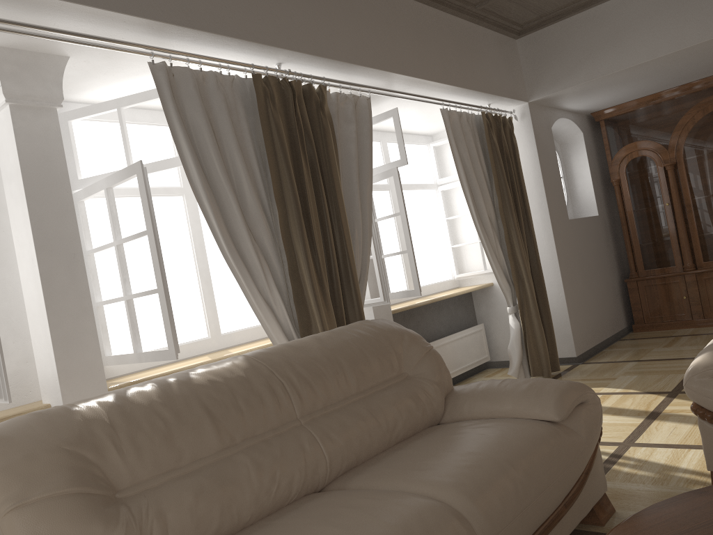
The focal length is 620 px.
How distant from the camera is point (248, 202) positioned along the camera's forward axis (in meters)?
3.05

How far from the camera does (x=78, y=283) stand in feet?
8.90

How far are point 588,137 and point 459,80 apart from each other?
253 cm

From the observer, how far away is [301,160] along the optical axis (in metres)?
3.22

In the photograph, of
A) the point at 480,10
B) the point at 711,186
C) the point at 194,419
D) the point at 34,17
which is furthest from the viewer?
the point at 711,186

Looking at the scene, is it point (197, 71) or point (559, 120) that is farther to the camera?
point (559, 120)

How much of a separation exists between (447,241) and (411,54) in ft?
7.43

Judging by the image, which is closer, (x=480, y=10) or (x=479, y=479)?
(x=479, y=479)

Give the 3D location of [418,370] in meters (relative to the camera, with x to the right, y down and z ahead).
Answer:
(0.26, 0.43, 2.56)

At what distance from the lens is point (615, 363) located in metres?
5.05

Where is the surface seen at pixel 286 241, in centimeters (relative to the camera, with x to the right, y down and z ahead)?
(-35, -13, 311)

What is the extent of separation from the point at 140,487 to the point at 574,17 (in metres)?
4.89

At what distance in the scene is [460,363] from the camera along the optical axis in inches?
212

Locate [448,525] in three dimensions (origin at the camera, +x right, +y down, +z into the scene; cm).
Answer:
(24, 67, 160)

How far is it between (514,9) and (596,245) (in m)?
2.49

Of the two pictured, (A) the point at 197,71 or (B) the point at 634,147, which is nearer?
(A) the point at 197,71

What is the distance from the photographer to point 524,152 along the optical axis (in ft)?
17.8

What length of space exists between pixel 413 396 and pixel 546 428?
1.66 ft

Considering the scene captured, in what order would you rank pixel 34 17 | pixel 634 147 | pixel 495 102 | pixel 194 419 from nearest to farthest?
pixel 194 419, pixel 34 17, pixel 495 102, pixel 634 147

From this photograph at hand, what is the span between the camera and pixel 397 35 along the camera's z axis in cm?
395

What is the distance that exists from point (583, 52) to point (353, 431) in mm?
4140

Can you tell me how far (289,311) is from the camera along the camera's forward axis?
319 centimetres

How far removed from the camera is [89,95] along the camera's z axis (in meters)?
3.27
